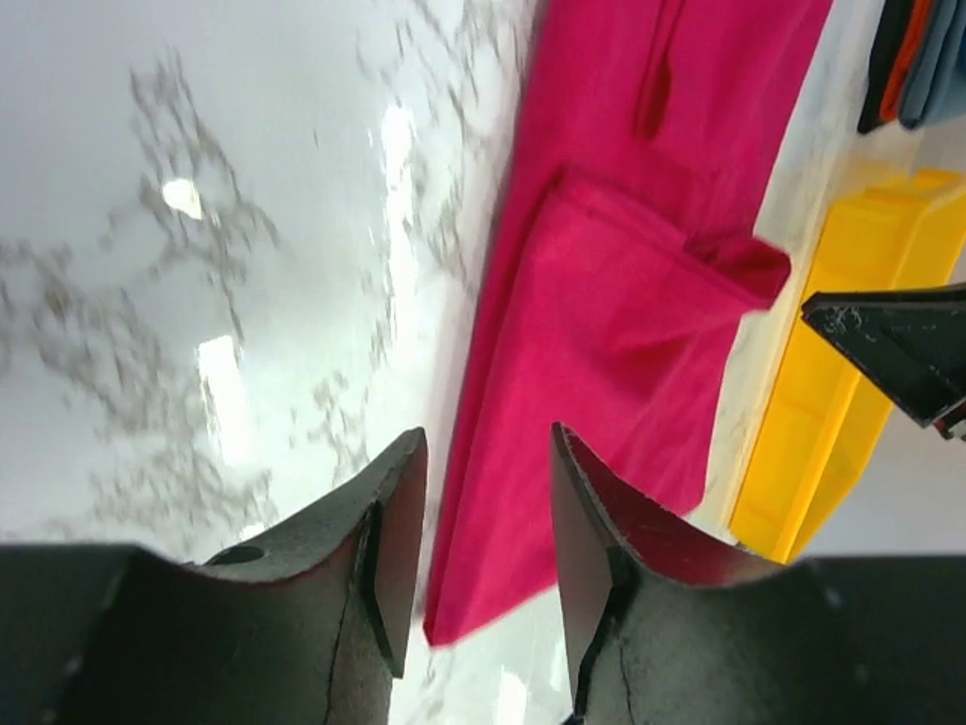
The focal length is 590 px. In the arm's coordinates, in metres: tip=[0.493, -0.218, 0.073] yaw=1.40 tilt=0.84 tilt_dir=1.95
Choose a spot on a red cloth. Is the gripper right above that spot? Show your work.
Red cloth: pixel (628, 265)
Spot straight below the gripper: (351, 358)
Gap right in the image ≈ 0.121 m
Gap up in the image ≈ 0.009 m
Image right, in the arm's axes = (cos(yaw), sin(yaw)) = (cos(1.40), sin(1.40)) = (0.170, 0.985)
Image up, in the arm's axes = (-sin(yaw), cos(yaw)) = (-0.985, 0.170)
Move = gap right · image right + gap up · image up = 0.121 · (0.170, 0.985) + 0.009 · (-0.985, 0.170) = (0.012, 0.121) m
Goal = tip + move = (0.493, -0.218) + (0.012, 0.121) = (0.505, -0.097) m
Distance to move = √(0.012² + 0.121²) = 0.122 m
Lined up (within 0.02 m)? 0.122 ≥ 0.02, so no
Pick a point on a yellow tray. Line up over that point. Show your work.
Yellow tray: pixel (891, 237)
Spot straight below the gripper: (351, 358)
Gap right in the image ≈ 0.408 m
Gap up in the image ≈ -0.028 m, after correcting for the viewing angle (in raw pixels, the point is above the landing spot)
Image right, in the arm's axes = (cos(yaw), sin(yaw)) = (cos(1.40), sin(1.40)) = (0.170, 0.985)
Image up, in the arm's axes = (-sin(yaw), cos(yaw)) = (-0.985, 0.170)
Move = gap right · image right + gap up · image up = 0.408 · (0.170, 0.985) + (-0.028) · (-0.985, 0.170) = (0.097, 0.397) m
Goal = tip + move = (0.493, -0.218) + (0.097, 0.397) = (0.590, 0.179) m
Distance to move = √(0.097² + 0.397²) = 0.409 m
Lined up to begin with (within 0.02 m)? 0.409 ≥ 0.02, so no
